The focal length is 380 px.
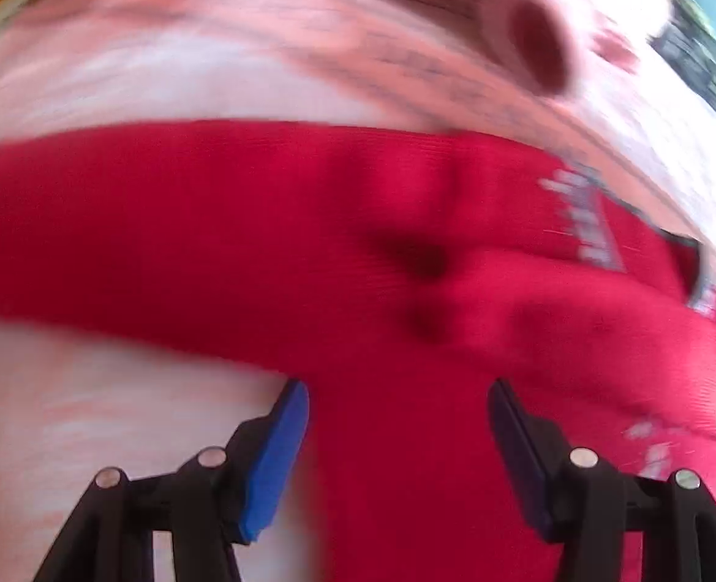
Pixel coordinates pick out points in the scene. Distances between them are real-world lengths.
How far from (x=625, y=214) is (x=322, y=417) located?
0.291m

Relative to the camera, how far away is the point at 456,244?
0.659 feet

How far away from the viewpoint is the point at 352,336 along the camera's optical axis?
0.554ft

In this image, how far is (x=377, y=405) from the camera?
0.159m

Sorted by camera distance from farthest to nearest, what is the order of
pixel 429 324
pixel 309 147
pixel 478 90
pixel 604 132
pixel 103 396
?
pixel 604 132 → pixel 478 90 → pixel 309 147 → pixel 429 324 → pixel 103 396

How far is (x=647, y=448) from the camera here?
0.183 m

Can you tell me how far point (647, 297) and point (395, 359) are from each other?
0.199 metres

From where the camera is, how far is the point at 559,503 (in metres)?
0.061

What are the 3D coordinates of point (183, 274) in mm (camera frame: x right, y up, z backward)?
(-81, 8, -161)

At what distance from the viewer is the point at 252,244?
0.174 metres

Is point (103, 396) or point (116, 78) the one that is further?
point (116, 78)

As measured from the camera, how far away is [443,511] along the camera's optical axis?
14.7 cm

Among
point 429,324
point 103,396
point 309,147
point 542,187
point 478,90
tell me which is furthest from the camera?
point 478,90

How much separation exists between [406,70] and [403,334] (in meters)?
0.211

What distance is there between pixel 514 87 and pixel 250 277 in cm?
28.8

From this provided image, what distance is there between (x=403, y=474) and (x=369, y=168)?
16.2 centimetres

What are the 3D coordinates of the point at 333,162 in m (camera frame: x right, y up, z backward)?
(-0.015, 0.072, -0.204)

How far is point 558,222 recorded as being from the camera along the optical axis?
9.08 inches

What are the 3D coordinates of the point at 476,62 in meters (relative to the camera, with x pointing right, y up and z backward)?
(0.103, 0.211, -0.286)

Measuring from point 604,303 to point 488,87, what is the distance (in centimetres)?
20.5

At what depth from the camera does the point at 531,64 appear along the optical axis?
278 millimetres

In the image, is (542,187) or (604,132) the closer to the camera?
(542,187)

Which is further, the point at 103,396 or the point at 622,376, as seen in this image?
the point at 622,376
